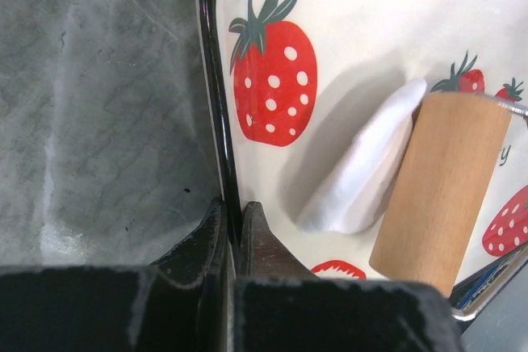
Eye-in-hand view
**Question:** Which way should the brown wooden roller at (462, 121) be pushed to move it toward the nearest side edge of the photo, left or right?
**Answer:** right

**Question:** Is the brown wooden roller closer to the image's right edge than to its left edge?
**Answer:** yes

